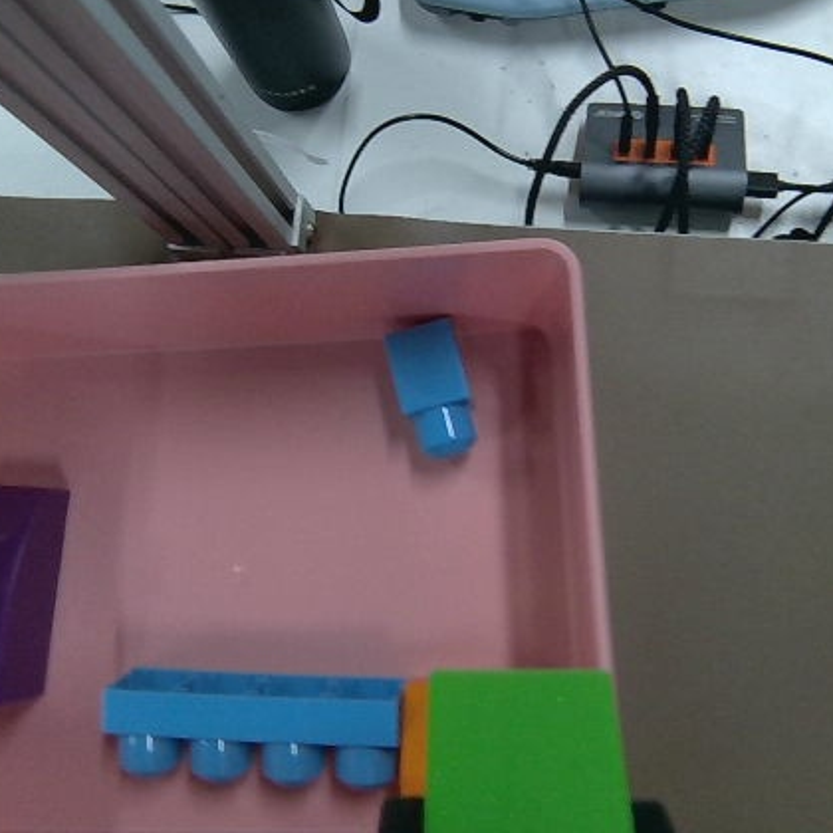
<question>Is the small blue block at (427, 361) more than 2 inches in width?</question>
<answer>No</answer>
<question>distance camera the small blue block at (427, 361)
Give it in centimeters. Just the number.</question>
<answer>41.1</answer>
